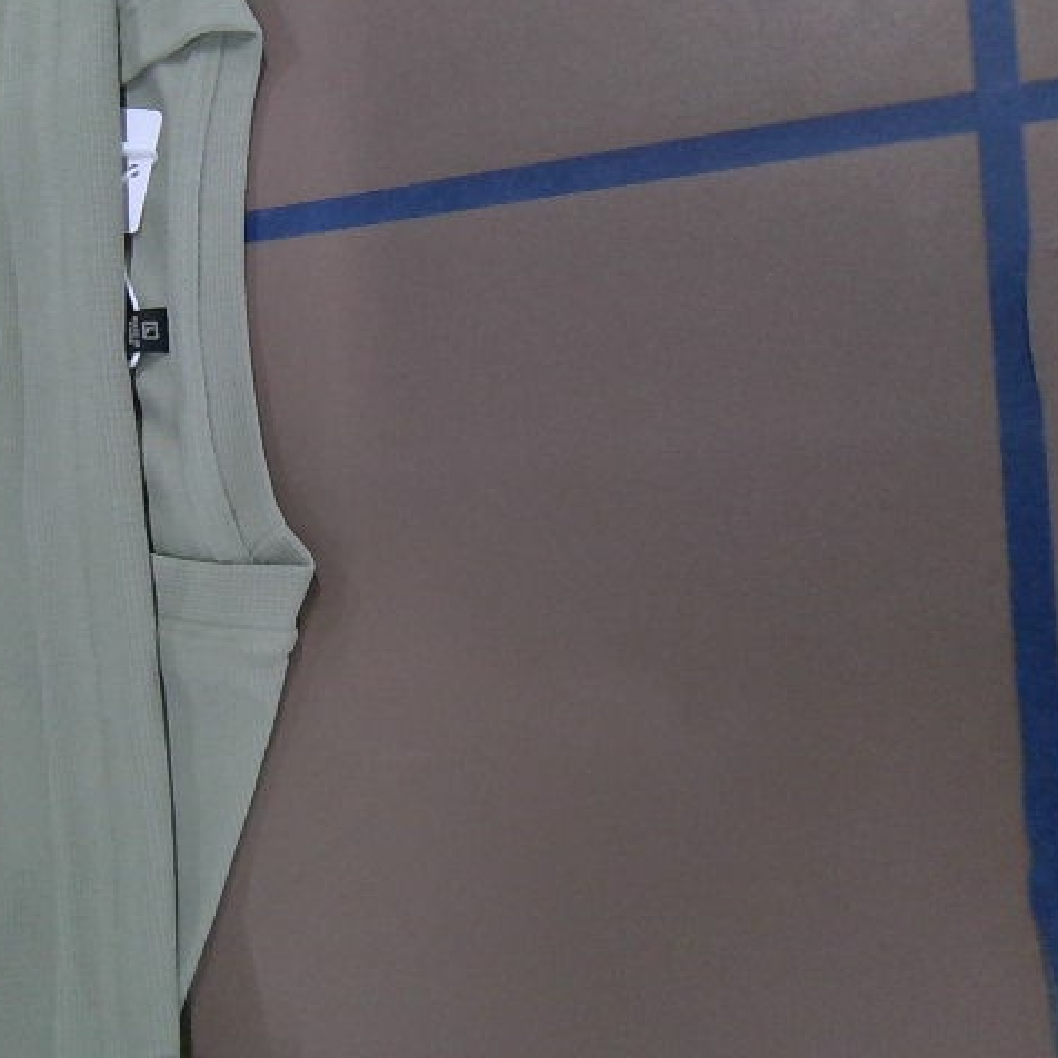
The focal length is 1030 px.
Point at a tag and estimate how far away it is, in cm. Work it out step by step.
Position in the image: (143, 123)
Opposite edges: (143, 110), (143, 207)
Size in the image = 207 − 110 = 97 px
Real size ≈ 3.1 cm
Distance = focal length × real size / size in the image = 1030 × 3.1 / 97 = 32.9 cm
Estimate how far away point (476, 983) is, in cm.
28.0
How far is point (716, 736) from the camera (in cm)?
26.4
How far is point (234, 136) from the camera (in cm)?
31.2
